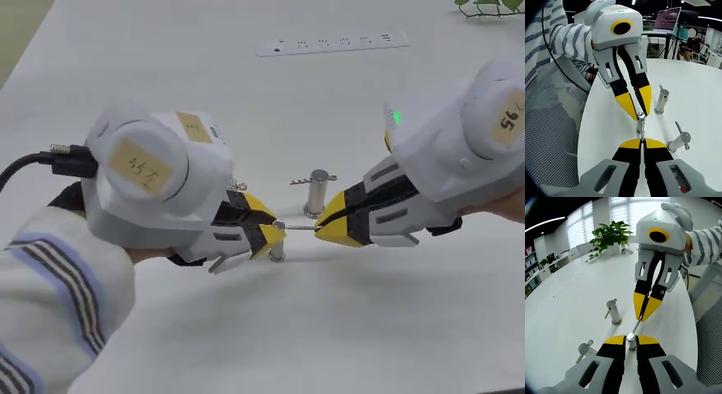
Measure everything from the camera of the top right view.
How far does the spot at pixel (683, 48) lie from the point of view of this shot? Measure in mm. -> Around 1504 millimeters.
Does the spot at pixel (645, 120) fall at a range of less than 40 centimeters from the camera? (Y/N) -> Y
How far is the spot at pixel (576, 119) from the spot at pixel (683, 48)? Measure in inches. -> Best guess: 94.5 inches.
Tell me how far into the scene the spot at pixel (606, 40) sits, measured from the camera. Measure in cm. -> It's roughly 9.9 centimeters from the lens.
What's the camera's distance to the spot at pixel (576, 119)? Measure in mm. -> Roughly 239 millimeters.
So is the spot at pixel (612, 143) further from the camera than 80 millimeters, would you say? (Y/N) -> Y
